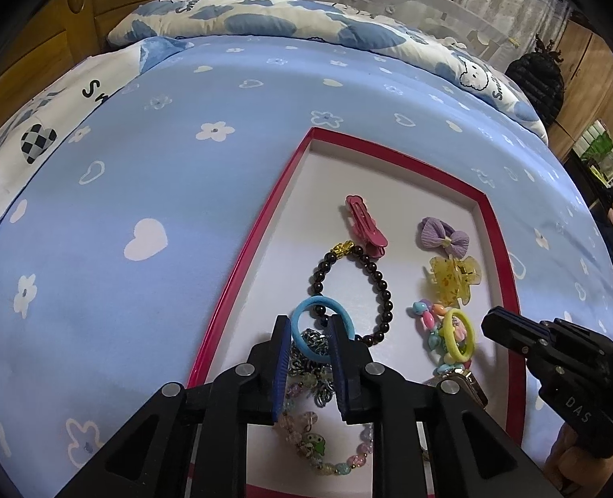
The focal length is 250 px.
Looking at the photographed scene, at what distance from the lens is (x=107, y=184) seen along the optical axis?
0.179 meters

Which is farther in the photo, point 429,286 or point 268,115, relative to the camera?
point 268,115

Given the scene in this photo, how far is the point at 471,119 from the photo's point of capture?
0.448m

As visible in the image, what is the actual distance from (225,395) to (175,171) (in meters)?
0.205

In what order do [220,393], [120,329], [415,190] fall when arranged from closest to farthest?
[220,393] → [120,329] → [415,190]

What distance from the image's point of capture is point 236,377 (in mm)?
70

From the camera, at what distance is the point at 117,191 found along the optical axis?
177mm

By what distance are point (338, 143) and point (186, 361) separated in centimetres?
23.2

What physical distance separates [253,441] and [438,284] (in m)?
0.165

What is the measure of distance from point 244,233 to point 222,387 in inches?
4.83

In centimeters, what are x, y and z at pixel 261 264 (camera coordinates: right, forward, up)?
(-3.0, 16.2, -1.0)

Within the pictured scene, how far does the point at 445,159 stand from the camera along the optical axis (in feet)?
0.954

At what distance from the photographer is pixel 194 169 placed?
20.4 centimetres

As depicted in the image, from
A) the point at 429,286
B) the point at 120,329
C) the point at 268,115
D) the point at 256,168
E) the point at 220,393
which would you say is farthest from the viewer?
the point at 268,115

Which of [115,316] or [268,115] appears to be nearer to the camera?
[115,316]

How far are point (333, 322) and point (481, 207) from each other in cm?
23.8

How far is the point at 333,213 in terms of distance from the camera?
0.199m

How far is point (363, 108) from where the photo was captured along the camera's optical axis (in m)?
0.324

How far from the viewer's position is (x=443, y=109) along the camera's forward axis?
42.3 cm

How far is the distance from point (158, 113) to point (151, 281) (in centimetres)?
26.0

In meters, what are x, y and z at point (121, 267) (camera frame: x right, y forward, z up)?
(-0.132, 0.140, -0.011)

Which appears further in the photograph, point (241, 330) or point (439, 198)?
point (439, 198)

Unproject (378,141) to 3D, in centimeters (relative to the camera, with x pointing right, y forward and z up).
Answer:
(8.8, 27.7, 13.4)
